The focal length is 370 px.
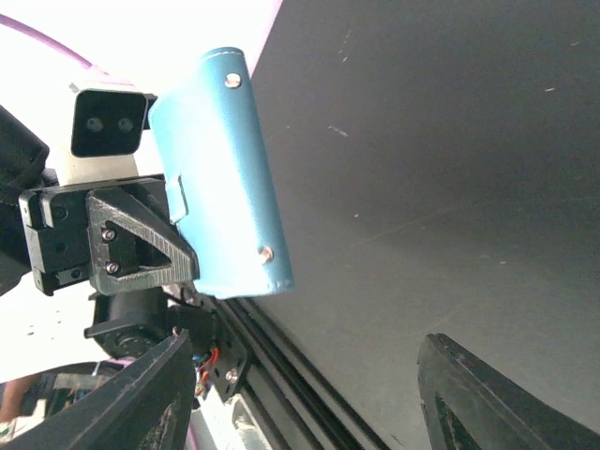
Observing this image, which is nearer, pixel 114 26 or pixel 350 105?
pixel 350 105

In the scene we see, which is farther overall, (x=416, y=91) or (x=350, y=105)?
(x=350, y=105)

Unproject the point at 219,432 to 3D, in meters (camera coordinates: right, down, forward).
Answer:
(-0.089, 0.239, 0.422)

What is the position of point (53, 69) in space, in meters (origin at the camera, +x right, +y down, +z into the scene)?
(-0.387, -0.250, 0.579)

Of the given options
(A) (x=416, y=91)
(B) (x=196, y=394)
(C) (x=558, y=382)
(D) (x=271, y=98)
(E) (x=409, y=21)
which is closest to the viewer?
(C) (x=558, y=382)

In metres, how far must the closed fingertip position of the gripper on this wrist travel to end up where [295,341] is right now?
0.29

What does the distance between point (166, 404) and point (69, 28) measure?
0.69 metres

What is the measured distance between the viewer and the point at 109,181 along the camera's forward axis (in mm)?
232

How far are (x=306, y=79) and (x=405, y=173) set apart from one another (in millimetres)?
257

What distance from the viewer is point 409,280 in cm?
28.8

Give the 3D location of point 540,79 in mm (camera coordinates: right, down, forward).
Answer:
(168, -101, 250)

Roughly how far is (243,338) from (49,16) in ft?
1.86

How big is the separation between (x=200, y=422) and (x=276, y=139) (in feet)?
1.28

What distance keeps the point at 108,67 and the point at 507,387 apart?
719mm

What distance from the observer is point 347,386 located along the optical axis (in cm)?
30.6

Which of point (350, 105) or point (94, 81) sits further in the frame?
point (350, 105)

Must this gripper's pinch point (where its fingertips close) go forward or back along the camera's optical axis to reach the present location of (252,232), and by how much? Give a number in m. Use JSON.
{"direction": "forward", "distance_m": 0.054}

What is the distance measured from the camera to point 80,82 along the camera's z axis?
0.19 m

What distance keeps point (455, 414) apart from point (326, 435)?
264mm

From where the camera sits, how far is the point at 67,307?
1.322ft

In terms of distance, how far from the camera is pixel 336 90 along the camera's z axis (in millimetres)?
442

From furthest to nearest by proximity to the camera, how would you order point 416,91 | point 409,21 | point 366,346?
point 409,21 > point 416,91 > point 366,346

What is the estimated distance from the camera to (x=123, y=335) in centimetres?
38.3

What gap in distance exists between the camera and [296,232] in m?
0.42

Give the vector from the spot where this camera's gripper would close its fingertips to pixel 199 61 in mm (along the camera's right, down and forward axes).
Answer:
(-43, -102, 58)

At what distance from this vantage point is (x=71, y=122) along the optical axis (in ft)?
0.64

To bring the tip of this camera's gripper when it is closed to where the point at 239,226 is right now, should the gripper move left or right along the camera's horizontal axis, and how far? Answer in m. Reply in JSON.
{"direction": "left", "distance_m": 0.026}
